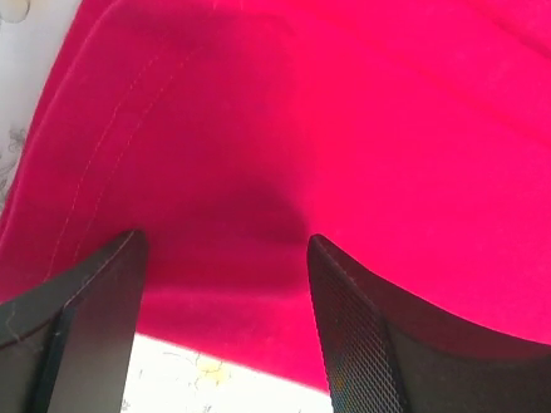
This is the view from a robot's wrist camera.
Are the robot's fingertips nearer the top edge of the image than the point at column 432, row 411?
Yes
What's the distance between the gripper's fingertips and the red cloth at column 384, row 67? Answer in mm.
Roughly 70 mm
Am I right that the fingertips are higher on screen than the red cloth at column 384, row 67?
No
